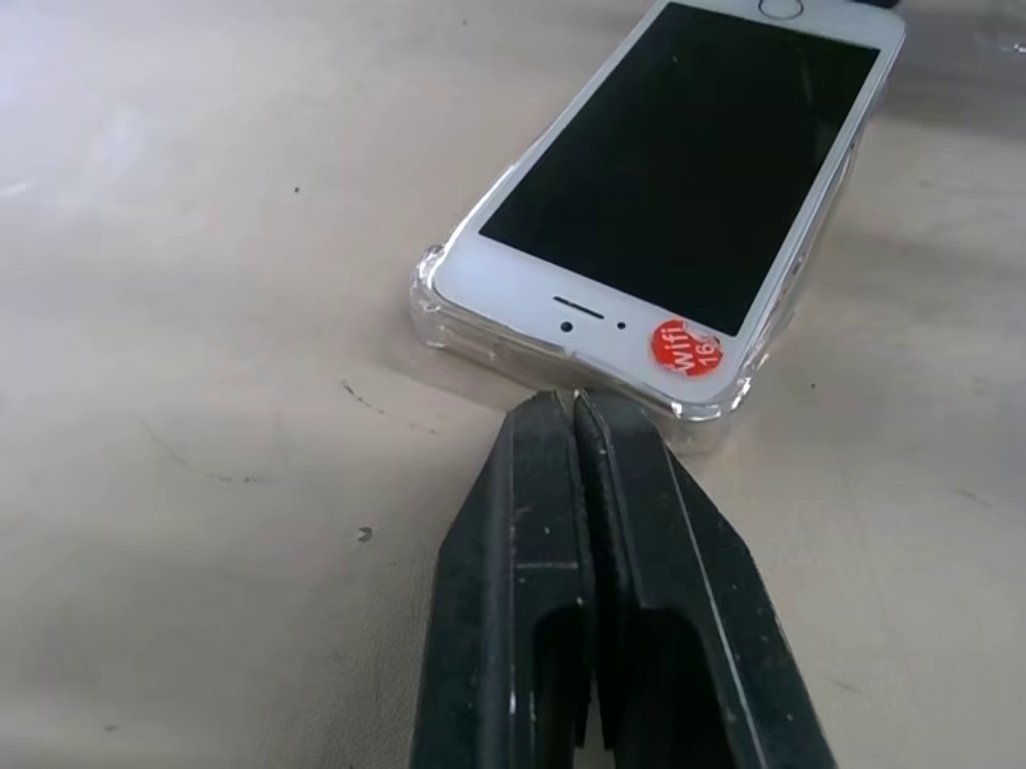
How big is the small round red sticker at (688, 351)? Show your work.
Physical size ≈ 1.1 cm
Endpoints: (653, 333), (717, 366)
Size in pixels = √((717 - 653)² + (366 - 333)²) = 72 px
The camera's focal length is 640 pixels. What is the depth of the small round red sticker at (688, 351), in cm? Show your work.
Depth = focal length · physical size / size in pixels = 640 · 1.1 / 72 = 9.8 cm
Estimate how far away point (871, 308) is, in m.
0.117
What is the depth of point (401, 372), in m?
0.113
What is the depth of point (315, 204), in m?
0.135
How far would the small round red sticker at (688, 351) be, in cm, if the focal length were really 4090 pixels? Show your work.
Depth = focal length · physical size / size in pixels = 4090 · 1.1 / 72 = 62.5 cm
